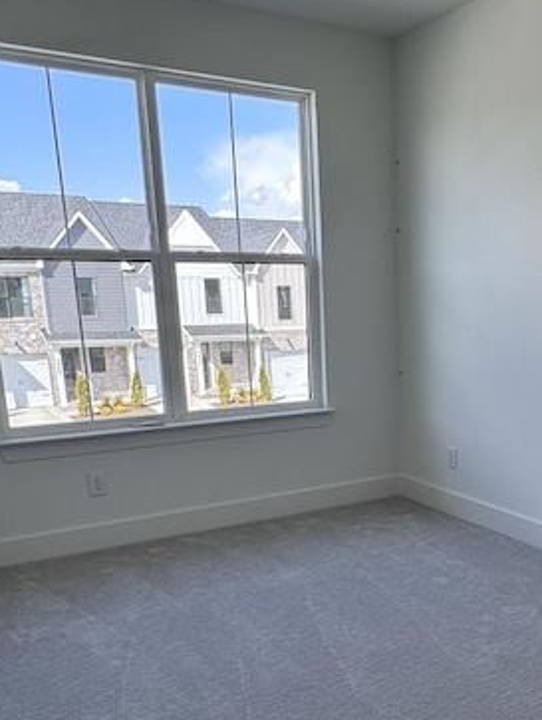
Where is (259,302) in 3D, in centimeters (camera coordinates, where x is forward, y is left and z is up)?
(449, 4, 29)

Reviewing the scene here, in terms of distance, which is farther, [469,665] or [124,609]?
[124,609]

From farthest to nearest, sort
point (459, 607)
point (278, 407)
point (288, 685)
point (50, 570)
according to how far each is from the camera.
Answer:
1. point (278, 407)
2. point (50, 570)
3. point (459, 607)
4. point (288, 685)

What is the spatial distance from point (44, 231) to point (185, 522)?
1.64 metres

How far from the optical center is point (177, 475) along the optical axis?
4.25 m

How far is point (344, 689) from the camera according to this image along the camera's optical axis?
2.39 meters

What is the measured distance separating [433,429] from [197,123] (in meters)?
2.11

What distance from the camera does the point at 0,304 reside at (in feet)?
13.0

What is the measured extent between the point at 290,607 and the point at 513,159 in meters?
2.45

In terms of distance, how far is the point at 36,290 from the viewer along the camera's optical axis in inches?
158

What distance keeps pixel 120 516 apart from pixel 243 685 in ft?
5.96

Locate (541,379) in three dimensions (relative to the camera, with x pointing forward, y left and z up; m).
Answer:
(3.64, -1.37, -0.11)

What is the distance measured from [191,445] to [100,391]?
21.6 inches

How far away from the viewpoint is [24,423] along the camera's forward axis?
4.00m

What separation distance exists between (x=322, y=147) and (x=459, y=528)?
7.57 feet

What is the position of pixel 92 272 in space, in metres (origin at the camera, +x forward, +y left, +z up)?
(4.10, 0.86, 0.38)

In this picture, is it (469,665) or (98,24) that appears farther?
(98,24)

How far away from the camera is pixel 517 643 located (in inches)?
102

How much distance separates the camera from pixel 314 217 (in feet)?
15.0

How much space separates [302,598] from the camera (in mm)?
3188

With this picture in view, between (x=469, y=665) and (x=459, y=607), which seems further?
(x=459, y=607)

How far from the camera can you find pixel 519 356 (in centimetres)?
378

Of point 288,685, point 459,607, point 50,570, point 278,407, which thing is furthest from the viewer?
point 278,407
